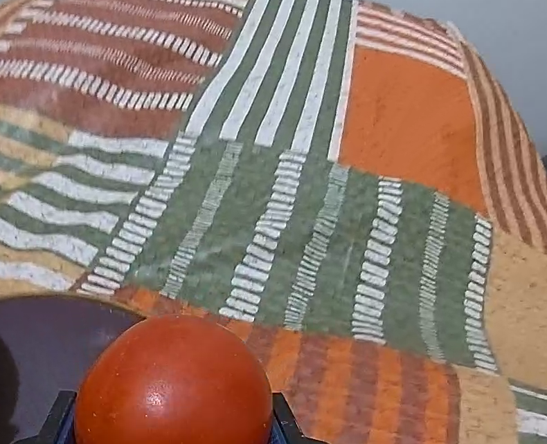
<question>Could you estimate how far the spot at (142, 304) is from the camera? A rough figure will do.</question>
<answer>8in</answer>
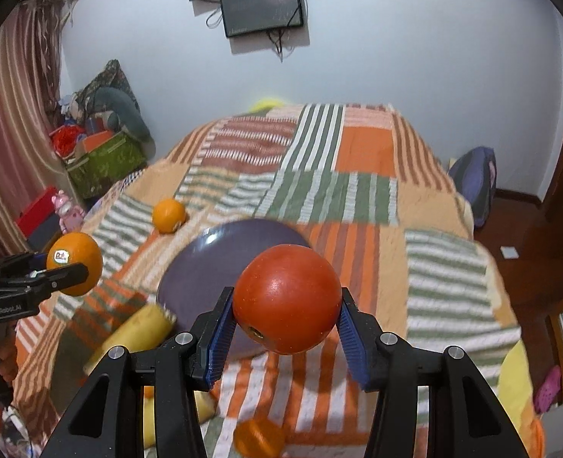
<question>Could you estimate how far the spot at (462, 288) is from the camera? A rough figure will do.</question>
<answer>8in</answer>
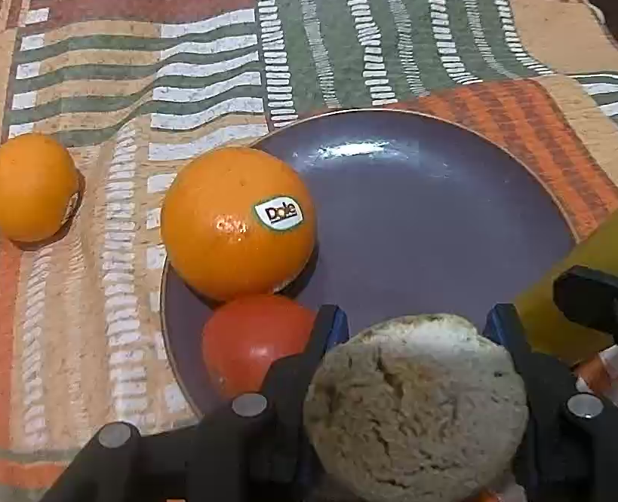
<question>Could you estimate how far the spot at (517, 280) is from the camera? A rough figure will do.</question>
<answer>8in</answer>
